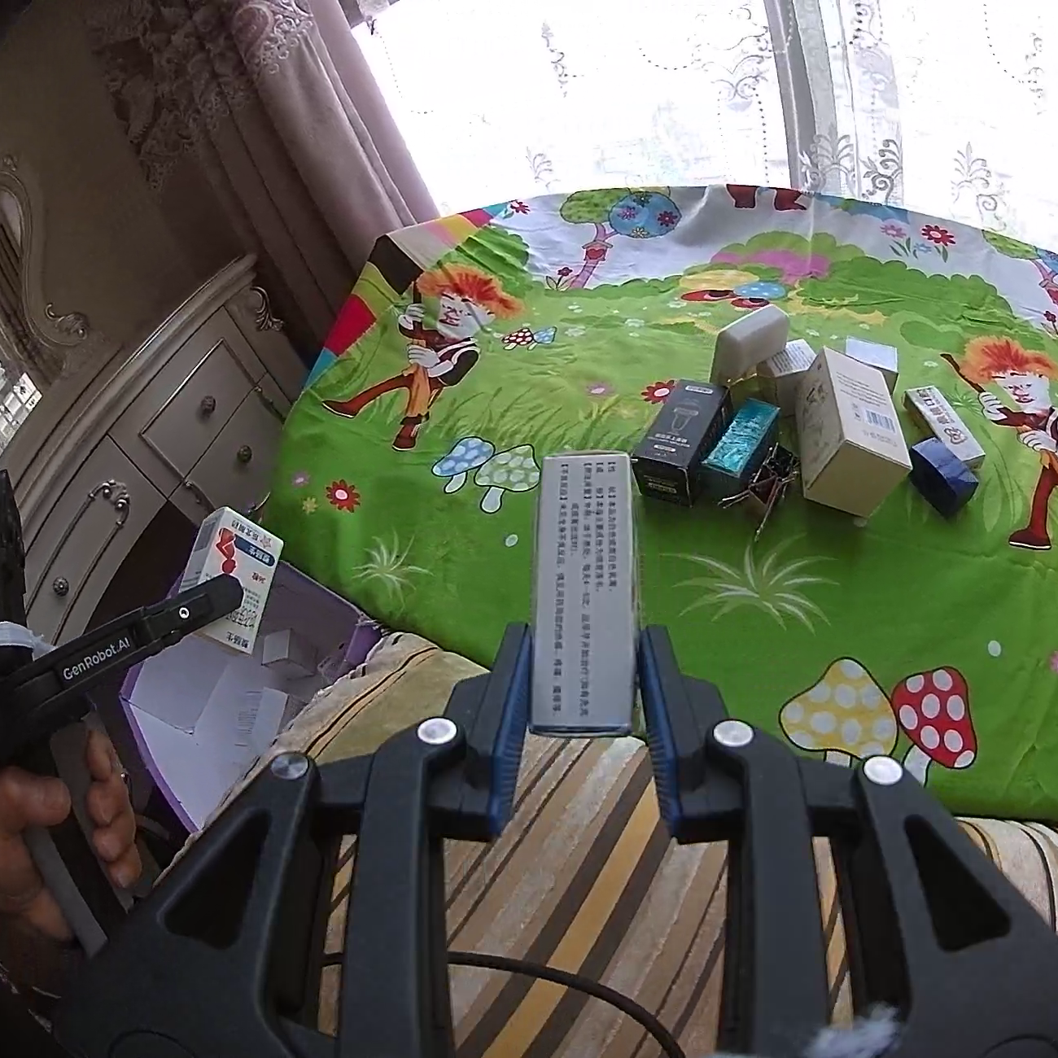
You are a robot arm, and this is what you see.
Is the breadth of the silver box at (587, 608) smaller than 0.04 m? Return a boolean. true
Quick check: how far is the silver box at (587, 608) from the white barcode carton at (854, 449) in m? 0.202
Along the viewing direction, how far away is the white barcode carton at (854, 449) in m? 0.244
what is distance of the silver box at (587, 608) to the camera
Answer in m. 0.113
